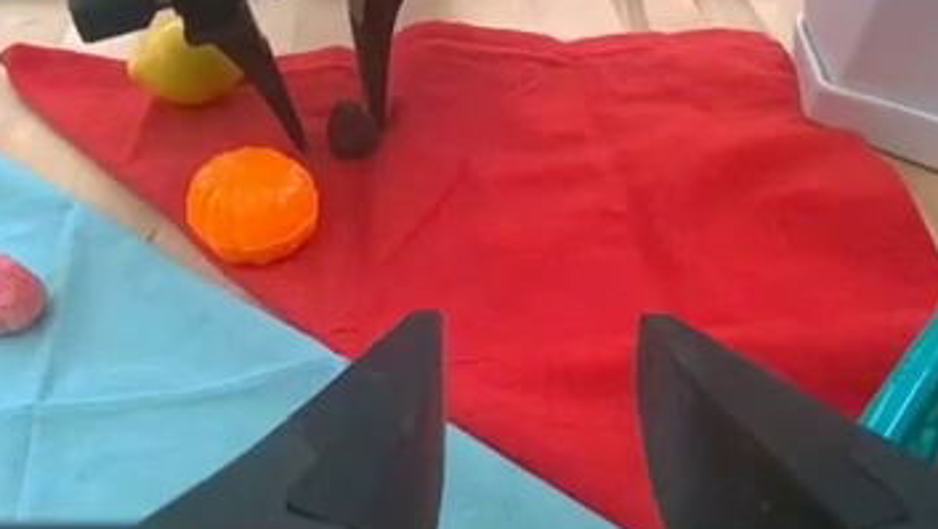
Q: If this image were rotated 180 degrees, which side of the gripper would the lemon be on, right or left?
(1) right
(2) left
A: 1
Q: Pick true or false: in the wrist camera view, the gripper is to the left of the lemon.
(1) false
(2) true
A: 1
